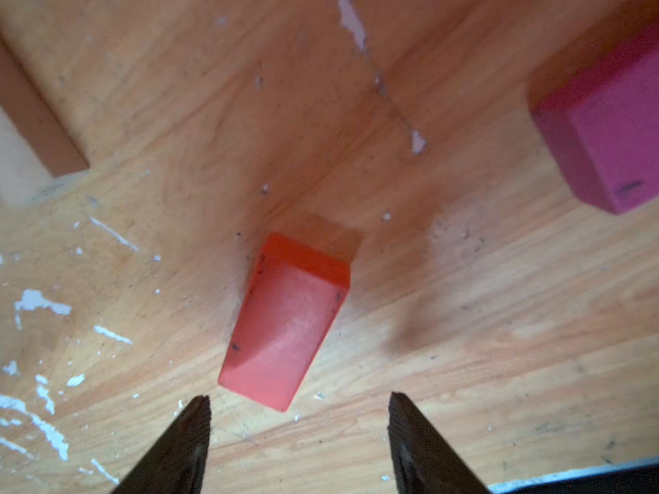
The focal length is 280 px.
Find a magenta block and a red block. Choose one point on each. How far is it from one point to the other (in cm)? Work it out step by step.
Magenta block: pixel (627, 126), depth: about 6.0 cm
Red block: pixel (299, 281), depth: about 8.9 cm
Offset across the image: about 7.8 cm
Depth offset = 8.9 - 6.0 = 2.9 cm
Distance = sqrt(offset across the image^2 + depth offset^2) = sqrt(7.8^2 + 2.9^2) = 8.3 cm
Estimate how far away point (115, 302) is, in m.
0.126
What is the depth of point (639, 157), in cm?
6.2
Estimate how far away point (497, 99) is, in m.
0.074
